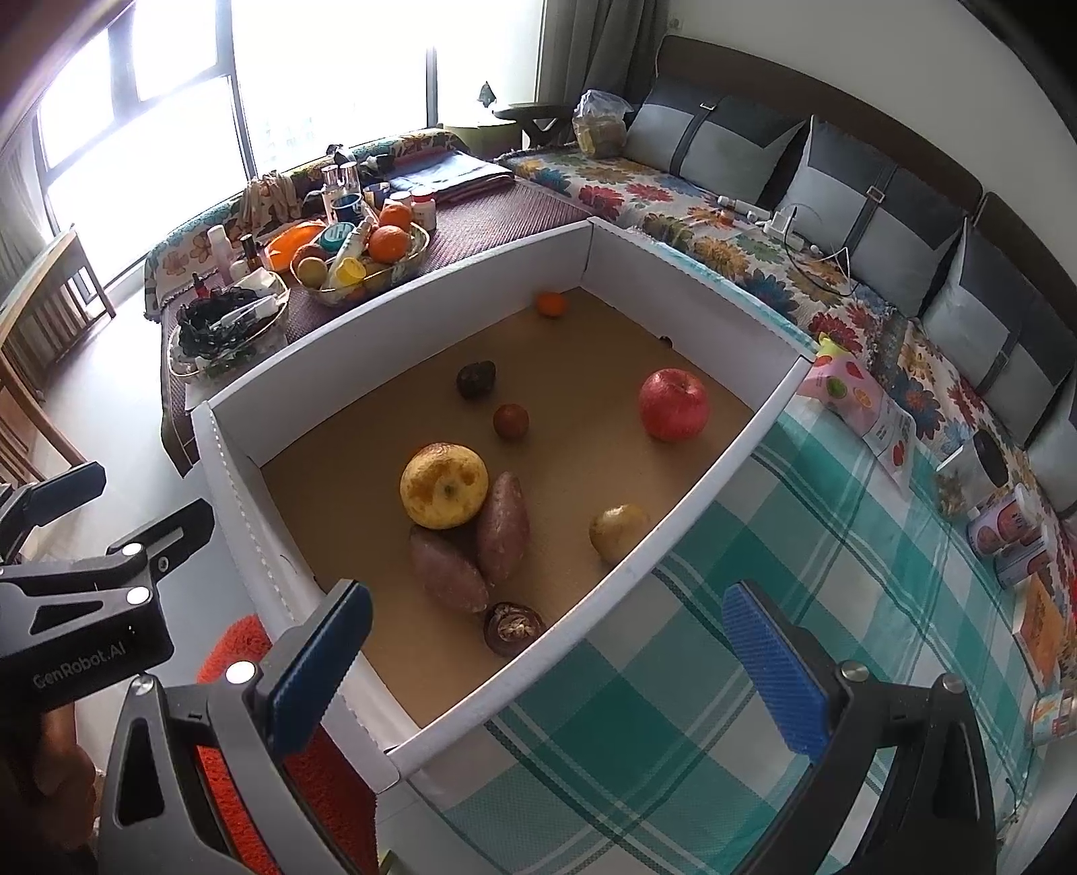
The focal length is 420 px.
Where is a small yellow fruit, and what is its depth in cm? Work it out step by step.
Location: (616, 531)
Opposite edges: (596, 551), (639, 507)
Span in pixels = √((639 - 596)² + (551 - 507)²) = 62 px
Real span ≈ 4.5 cm
Depth = focal length × real span / span in pixels = 420 × 4.5 / 62 = 30.5 cm
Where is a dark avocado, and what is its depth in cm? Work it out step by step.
Location: (476, 377)
Opposite edges: (456, 385), (496, 377)
Span in pixels = √((496 - 456)² + (385 - 377)²) = 41 px
Real span ≈ 3.9 cm
Depth = focal length × real span / span in pixels = 420 × 3.9 / 41 = 40.0 cm
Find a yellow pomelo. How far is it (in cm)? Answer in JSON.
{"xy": [443, 485], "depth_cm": 27.9}
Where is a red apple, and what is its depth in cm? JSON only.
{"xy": [673, 403], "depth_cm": 34.9}
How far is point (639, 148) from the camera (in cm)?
111.3
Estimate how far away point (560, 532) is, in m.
0.328
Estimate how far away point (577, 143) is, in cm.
117.3
